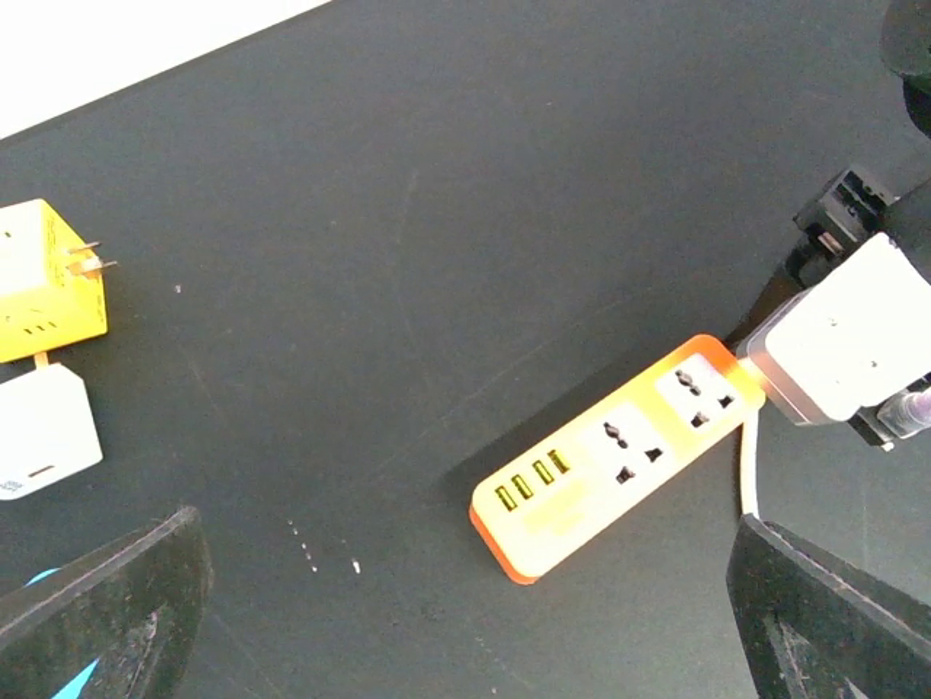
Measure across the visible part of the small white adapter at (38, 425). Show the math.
Actual span: about 5.7 cm
Edge pixels: (26, 375), (53, 482)
Span in the image = sqrt((53 - 26)^2 + (482 - 375)^2) = 110 px
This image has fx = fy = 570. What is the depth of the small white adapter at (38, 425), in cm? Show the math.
Distance = focal length * actual span / span in the image = 570 * 5.7 / 110 = 29.5 cm
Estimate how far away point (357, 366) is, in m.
0.329
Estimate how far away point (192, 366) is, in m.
0.328
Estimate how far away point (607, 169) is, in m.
0.401
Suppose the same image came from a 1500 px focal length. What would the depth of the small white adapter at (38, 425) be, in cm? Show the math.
Distance = focal length * actual span / span in the image = 1500 * 5.7 / 110 = 77.7 cm
